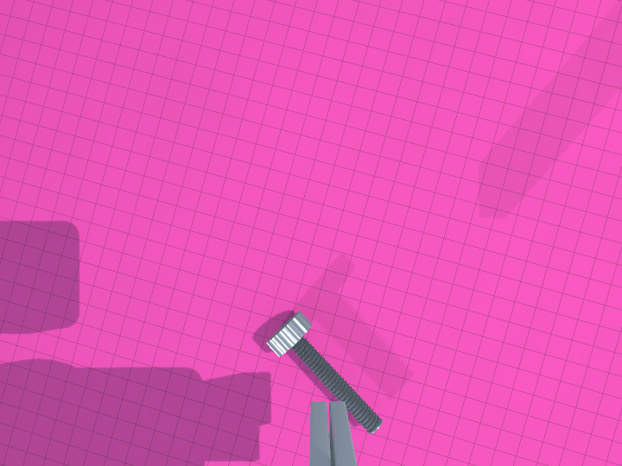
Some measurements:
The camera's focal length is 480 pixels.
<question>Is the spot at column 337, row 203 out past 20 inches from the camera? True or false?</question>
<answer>False.</answer>
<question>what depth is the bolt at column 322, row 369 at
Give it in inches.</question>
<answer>Looks like 7.6 inches.</answer>
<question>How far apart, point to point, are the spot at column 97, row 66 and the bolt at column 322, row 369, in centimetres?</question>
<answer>Somewhere around 16.7 centimetres.</answer>
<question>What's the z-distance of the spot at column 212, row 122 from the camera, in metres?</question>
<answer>The camera is 0.211 metres from the spot at column 212, row 122.</answer>
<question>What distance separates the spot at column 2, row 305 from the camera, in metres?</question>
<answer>Somewhere near 0.216 metres.</answer>
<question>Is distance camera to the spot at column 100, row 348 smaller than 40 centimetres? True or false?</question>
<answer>True.</answer>
